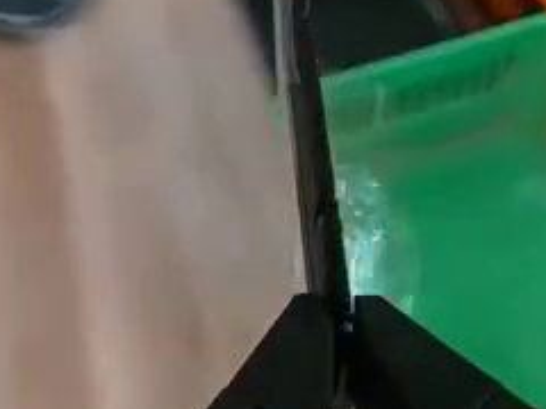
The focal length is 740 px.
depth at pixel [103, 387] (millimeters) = 277
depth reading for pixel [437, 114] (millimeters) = 293
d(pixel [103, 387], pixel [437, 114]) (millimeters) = 167
